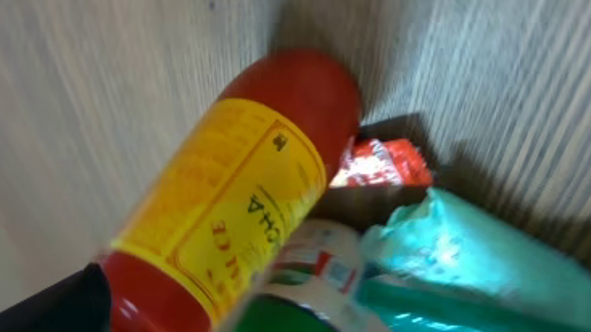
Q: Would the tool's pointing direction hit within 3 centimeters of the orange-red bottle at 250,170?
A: No
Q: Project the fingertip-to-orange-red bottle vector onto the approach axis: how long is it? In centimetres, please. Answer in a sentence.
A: The fingertips would draw even with the orange-red bottle after a forward move of 8.8 centimeters.
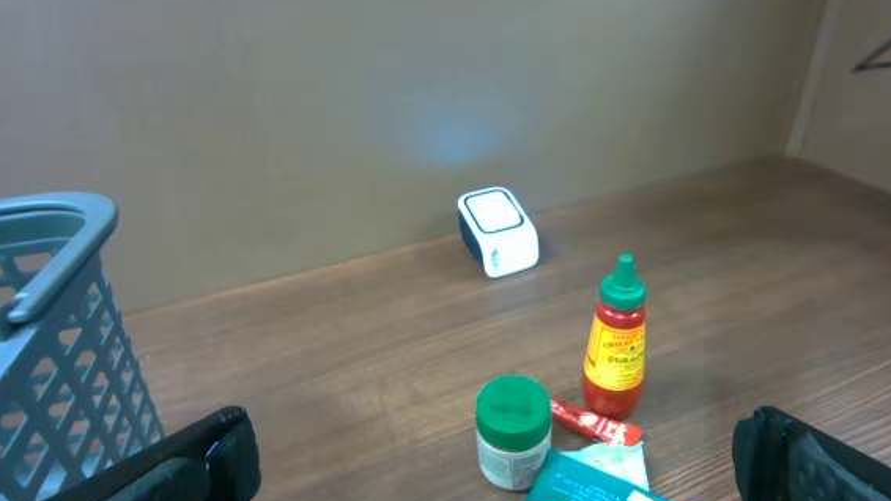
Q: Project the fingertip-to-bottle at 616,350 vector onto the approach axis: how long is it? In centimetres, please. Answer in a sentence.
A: The fingertips would draw even with the bottle at 616,350 after a forward move of 31.3 centimeters.
